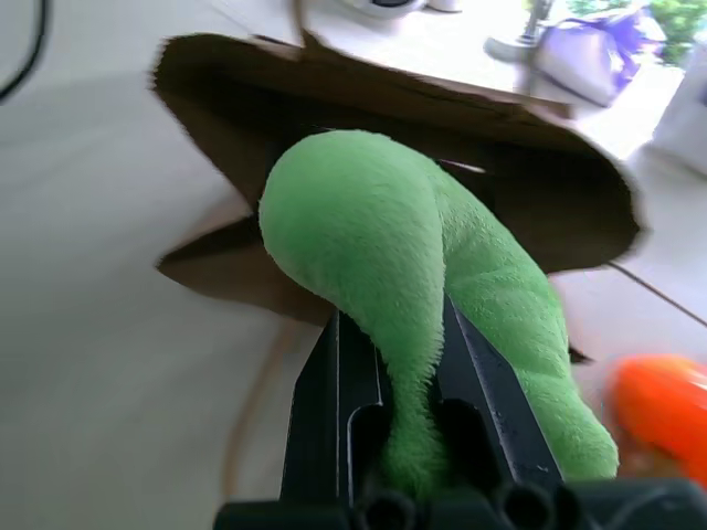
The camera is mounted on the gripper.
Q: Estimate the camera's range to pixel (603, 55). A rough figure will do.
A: Around 43 centimeters.
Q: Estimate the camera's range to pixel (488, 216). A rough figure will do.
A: Around 12 centimeters.
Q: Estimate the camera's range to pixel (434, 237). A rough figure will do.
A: Around 8 centimeters.
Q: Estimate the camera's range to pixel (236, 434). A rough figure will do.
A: Around 20 centimeters.
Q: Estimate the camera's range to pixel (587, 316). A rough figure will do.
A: Around 27 centimeters.
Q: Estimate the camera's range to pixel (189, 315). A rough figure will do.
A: Around 23 centimeters.
